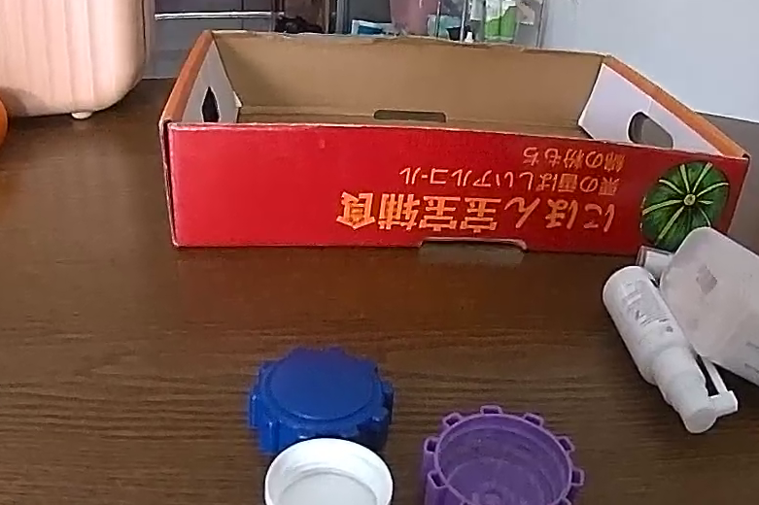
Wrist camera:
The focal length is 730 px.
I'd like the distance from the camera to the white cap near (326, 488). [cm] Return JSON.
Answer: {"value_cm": 23.3}
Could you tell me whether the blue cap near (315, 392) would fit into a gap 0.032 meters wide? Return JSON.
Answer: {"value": false}
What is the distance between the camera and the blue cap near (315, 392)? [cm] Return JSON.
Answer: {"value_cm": 26.7}
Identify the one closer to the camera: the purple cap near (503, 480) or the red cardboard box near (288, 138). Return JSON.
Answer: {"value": "purple cap"}
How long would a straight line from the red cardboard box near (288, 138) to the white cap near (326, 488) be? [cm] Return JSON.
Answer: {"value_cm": 18.4}
